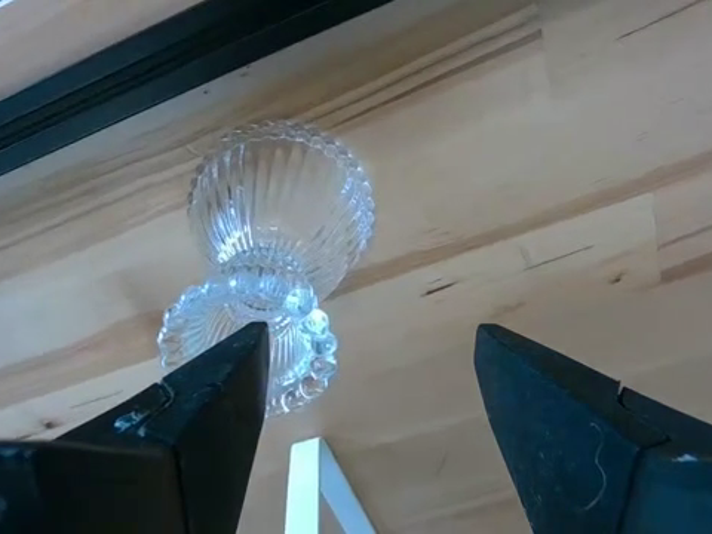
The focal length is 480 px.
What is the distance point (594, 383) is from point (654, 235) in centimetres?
14.5

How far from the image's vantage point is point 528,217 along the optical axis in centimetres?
18.8

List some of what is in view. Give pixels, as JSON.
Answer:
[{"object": "clear glass candle stick holder", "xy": [276, 252]}]

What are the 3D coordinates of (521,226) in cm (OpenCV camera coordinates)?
(6.4, -1.6, 19.0)

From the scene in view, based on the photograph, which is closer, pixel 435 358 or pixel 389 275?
pixel 389 275

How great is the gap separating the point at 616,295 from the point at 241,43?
0.176m

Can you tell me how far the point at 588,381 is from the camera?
7.7 cm

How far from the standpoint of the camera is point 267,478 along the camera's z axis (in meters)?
0.247

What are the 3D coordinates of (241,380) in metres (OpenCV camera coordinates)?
(-0.020, 0.020, 0.081)

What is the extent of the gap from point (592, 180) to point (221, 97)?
0.452ft

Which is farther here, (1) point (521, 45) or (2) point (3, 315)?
(2) point (3, 315)

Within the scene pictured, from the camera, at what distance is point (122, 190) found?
17.5cm

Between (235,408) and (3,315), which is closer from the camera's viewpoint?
(235,408)

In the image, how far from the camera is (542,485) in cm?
8.2

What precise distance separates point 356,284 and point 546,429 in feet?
0.406

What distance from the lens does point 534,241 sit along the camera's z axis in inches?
7.59

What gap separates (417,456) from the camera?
244 mm

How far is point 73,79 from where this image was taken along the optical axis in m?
0.139
